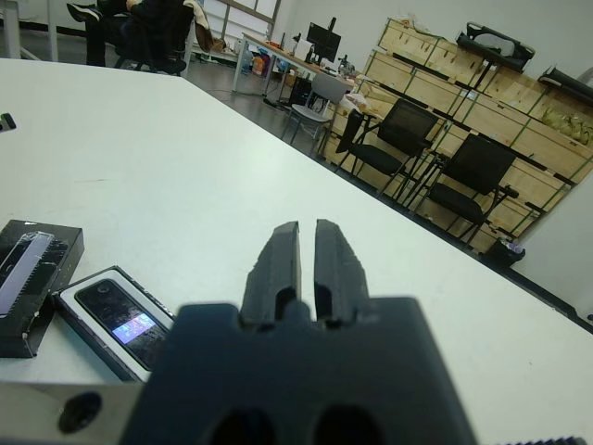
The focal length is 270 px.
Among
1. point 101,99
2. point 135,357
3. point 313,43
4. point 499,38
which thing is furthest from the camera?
point 313,43

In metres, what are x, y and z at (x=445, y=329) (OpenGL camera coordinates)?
(0.189, -0.125, -0.374)

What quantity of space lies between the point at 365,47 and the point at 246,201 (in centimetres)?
427.7

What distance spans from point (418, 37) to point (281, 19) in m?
2.982

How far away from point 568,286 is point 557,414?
2793 millimetres

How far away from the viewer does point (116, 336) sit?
7.66 inches

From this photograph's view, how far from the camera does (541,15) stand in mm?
2303

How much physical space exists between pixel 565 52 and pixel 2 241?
3.622 metres

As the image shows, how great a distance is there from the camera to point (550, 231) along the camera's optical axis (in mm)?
2308

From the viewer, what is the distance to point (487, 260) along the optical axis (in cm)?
253.1

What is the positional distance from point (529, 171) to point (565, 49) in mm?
1133

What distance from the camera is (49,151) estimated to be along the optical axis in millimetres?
357

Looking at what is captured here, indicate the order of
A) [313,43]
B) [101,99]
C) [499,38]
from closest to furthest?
[101,99] < [499,38] < [313,43]

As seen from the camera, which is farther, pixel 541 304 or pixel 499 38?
pixel 499 38

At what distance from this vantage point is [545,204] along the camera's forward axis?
7.610ft

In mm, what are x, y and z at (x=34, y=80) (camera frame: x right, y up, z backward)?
(-514, 299, -498)

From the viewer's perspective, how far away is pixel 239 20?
4.844 metres

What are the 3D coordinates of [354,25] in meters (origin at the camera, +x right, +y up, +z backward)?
(0.667, 2.938, -3.776)

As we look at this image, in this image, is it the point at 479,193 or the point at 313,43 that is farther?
the point at 313,43

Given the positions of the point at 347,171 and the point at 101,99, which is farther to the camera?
the point at 347,171

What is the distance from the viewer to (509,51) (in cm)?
227.9

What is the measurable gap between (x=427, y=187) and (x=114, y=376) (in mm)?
2767

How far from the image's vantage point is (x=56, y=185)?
314 mm
